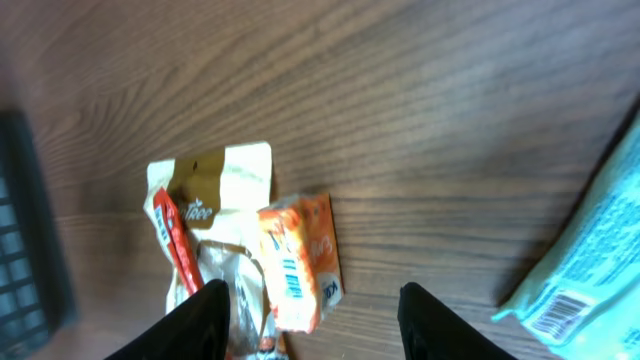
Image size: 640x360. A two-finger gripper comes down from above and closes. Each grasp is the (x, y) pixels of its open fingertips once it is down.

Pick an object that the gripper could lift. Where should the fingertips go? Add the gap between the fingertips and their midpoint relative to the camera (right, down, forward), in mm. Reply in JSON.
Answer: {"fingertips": [[312, 181], [338, 320]], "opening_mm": 90, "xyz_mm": [5, 46, 201]}

